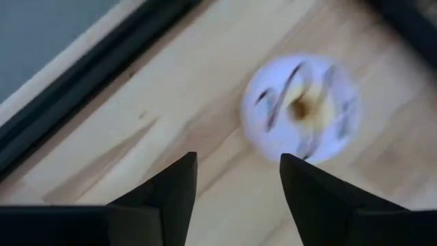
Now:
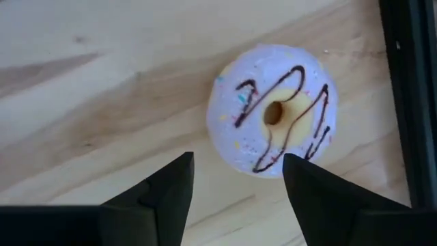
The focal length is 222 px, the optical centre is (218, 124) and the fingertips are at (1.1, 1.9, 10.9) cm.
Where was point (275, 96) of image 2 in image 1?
[290, 97]
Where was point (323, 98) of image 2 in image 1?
[333, 81]
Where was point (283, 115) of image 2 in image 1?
[305, 110]
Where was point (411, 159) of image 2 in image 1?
out of view
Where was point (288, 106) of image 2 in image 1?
[305, 101]
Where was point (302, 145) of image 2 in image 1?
[332, 126]
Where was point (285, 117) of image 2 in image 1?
[307, 111]
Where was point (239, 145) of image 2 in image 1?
[276, 145]
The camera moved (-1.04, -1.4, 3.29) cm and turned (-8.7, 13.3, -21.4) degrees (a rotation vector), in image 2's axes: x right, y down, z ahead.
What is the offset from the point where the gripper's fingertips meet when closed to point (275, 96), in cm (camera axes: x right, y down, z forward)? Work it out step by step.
Match in image 1: (290, 97)
Lens distortion: small
Corrected for the turn = (290, 97) rotated by (8.7, -13.3, 21.4) degrees = (249, 83)
Shift in x = 249 - 275 = -26 px
Pixels from centre = 249 - 218 = 31 px
Depth = (focal length × move right - pixels from centre × move ahead) / shift = (222 × (-1.04) - 31 × 3.29) / (-26) = (-230.88 - 101.99) / (-26) = -332.87 / (-26) = 12.8 cm
Right of the camera = (x - centre x) × depth / focal length = (275 - 218) × 12.8 / 222 = 3.3 cm
Down from the camera = (y - centre y) × depth / focal length = (96 - 124) × 12.8 / 222 = -1.6 cm
From the fingertips = (right, down, depth) - fingertips = (3.3, -1.6, 12.8) - (1.1, 1.9, 10.9) = (2.2, -3.5, 1.9) cm
Would the fingertips close on that exact spot? no
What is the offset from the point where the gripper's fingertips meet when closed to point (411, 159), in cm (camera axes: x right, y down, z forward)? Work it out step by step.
Match in image 1: out of view, so can't triangulate
Estimated depth ≈ 19.4 cm
Right of the camera = (x - centre x) × depth / focal length = (411 - 218) × 19.4 / 222 = 16.9 cm
Down from the camera = (y - centre y) × depth / focal length = (159 - 124) × 19.4 / 222 = 3.1 cm
From the fingertips = (right, down, depth) - fingertips = (16.9, 3.1, 19.4) - (1.1, 1.9, 10.9) = (15.8, 1.2, 8.5) cm
Would the fingertips close on that exact spot? no
